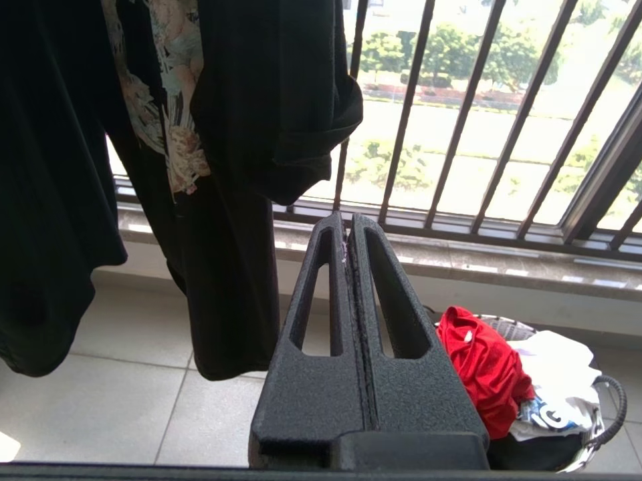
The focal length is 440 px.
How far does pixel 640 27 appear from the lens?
2.909 feet

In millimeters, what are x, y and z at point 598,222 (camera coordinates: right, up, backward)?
(736, 47, -1172)

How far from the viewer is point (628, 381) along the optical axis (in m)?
1.305

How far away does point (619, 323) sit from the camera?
4.305 ft

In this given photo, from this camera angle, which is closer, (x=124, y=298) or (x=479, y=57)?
(x=479, y=57)

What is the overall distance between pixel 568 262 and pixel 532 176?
29.9 centimetres

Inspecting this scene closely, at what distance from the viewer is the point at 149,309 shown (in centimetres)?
139.8

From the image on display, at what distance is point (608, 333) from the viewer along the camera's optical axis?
1.347 metres

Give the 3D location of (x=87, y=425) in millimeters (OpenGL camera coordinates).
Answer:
(-630, -497, -1130)

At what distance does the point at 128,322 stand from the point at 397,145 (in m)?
0.987

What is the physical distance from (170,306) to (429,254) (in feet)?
2.757

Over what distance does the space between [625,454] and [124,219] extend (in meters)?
1.516

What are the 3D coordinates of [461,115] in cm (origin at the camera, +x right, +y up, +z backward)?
(32.1, 29.0, -101.3)

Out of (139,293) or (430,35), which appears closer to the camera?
(430,35)

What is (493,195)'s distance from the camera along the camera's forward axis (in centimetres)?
117.2

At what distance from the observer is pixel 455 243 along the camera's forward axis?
1.277 meters

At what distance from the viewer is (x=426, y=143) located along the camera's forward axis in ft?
3.647

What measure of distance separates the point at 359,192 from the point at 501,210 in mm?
402

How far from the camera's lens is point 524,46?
3.033 feet

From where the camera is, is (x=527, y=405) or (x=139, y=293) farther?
(x=139, y=293)

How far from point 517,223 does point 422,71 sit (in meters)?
0.534
